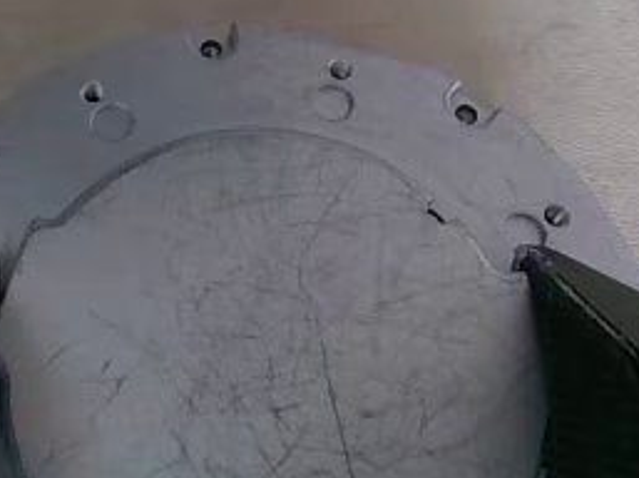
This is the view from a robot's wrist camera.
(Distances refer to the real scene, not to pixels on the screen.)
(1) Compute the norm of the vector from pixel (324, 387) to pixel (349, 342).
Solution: around 0.5cm
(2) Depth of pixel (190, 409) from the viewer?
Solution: around 9.5cm
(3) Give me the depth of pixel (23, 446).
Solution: around 9.4cm
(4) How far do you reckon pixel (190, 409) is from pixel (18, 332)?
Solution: around 1.9cm
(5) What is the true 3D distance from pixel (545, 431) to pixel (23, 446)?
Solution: around 5.0cm
